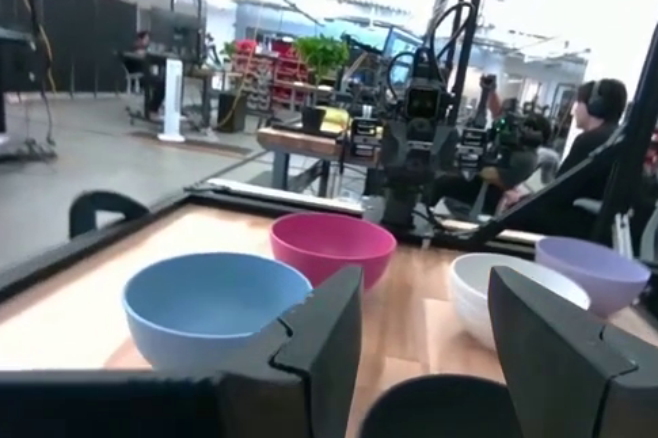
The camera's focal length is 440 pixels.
Along its own axes, the gripper should go toward the blue bowl @ 205,297 by 0.188 m left and 0.161 m down.
Along its own axes, the gripper should go toward the black round bowl @ 440,411 by 0.020 m right and 0.169 m down.
The white bowl @ 470,266 lies ahead of the gripper tips, along the gripper axis, by 0.382 m.
The white bowl @ 470,266 lies to the gripper's right.
The along-axis distance from the fingertips to the blue bowl @ 205,297 works out to 0.262 m.
